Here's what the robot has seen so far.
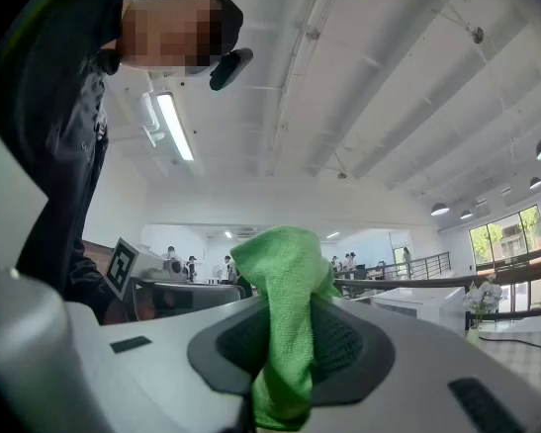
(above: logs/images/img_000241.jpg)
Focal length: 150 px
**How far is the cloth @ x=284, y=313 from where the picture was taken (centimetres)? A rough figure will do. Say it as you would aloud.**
nine centimetres

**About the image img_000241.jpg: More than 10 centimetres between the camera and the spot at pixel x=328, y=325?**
no

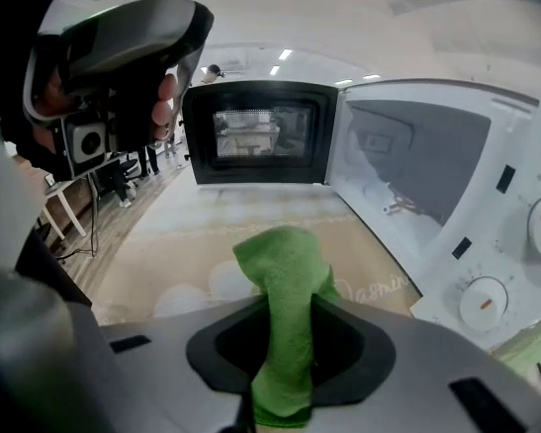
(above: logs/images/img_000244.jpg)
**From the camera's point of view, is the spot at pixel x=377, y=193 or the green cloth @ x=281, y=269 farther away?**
the spot at pixel x=377, y=193

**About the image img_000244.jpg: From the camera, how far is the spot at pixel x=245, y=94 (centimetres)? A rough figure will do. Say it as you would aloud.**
twenty-seven centimetres

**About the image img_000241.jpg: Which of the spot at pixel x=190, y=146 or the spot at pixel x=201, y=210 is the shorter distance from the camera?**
the spot at pixel x=190, y=146

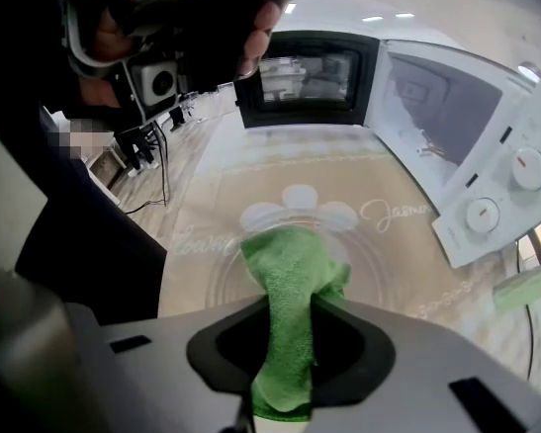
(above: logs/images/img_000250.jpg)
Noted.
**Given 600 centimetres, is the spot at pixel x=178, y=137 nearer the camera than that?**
yes

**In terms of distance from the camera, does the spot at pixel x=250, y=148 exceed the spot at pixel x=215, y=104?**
no

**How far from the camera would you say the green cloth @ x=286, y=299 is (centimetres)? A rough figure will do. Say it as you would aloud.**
nine centimetres

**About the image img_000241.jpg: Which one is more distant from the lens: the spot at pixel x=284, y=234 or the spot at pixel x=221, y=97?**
the spot at pixel x=221, y=97

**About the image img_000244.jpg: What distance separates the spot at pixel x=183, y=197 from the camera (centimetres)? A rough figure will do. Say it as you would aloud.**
thirty-six centimetres

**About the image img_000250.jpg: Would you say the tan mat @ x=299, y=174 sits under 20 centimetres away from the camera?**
no

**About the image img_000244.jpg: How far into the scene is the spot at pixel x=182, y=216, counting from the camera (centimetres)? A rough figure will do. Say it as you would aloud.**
thirty centimetres

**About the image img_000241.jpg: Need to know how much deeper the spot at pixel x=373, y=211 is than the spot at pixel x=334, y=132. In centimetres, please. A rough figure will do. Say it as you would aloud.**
one hundred one centimetres

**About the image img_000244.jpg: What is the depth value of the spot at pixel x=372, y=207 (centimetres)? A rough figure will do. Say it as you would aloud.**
twenty-four centimetres

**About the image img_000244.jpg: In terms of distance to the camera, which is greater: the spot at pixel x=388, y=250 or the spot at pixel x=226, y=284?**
the spot at pixel x=388, y=250

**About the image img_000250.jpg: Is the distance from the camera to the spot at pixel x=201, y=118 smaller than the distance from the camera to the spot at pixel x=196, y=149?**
no

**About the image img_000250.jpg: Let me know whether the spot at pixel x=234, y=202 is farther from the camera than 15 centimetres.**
yes

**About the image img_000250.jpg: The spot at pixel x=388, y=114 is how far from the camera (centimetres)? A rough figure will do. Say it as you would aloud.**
twenty-eight centimetres

